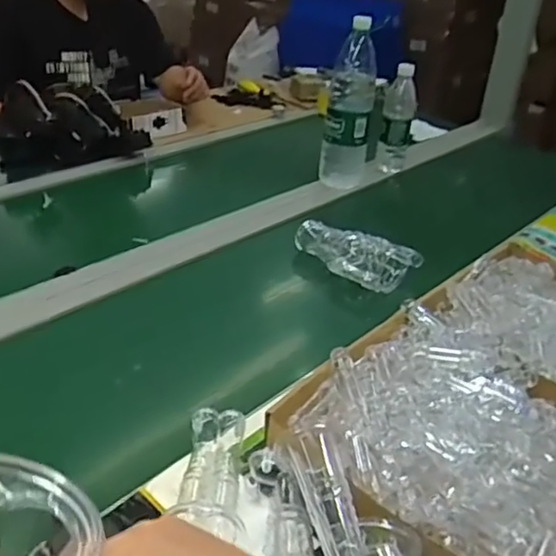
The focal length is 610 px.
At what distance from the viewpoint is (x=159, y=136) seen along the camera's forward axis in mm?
1452

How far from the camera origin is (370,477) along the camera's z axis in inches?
22.77

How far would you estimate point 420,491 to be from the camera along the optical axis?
55.6 cm

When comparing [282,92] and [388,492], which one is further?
[282,92]

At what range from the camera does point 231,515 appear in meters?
0.53

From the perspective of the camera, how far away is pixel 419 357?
2.200 feet

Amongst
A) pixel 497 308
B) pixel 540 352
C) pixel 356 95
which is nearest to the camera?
pixel 540 352

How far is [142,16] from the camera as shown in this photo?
5.797 feet

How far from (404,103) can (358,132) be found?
0.17 meters

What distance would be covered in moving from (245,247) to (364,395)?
46.6 cm

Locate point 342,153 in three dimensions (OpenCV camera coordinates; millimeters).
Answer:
(135, -262, 1290)

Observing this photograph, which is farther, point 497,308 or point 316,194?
point 316,194

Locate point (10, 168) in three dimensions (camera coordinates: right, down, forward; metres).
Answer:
(-0.544, -0.223, 1.228)

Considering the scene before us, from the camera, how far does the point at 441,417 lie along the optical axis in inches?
23.28

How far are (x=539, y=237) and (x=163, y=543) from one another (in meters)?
1.06

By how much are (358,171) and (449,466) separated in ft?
2.74

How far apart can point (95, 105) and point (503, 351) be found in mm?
1024

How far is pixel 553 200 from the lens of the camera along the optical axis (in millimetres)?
1772

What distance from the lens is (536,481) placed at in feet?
1.77

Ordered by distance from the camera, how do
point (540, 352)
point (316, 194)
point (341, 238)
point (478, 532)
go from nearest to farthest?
1. point (478, 532)
2. point (540, 352)
3. point (341, 238)
4. point (316, 194)

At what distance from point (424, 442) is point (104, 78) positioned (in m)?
1.47

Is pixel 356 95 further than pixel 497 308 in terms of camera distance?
Yes

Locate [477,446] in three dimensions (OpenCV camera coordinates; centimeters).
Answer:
(17.9, 15.1, 56.5)
